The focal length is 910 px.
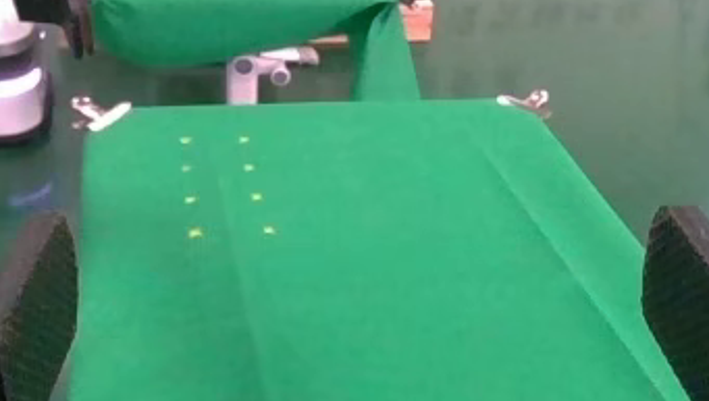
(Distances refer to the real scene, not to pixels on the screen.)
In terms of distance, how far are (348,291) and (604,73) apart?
1.633 m

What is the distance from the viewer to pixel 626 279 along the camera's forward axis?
0.819 metres

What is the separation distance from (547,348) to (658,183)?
1213mm

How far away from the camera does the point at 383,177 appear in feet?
3.096

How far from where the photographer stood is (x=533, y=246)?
85.7 centimetres

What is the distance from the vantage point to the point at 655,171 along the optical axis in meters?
1.901

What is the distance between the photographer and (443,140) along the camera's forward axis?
39.66 inches

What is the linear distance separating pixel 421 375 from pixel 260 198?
279mm

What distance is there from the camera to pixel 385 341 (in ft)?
2.457

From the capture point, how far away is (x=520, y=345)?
0.748 metres

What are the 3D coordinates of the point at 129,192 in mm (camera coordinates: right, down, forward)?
(-230, -9, 916)

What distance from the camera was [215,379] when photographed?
70.9 cm

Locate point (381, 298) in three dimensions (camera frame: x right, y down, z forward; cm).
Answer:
(2.2, 8.4, 79.0)

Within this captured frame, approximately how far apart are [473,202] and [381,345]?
8.84 inches

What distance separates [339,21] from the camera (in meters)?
1.433

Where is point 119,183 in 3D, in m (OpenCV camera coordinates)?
(-0.244, -0.017, 0.925)
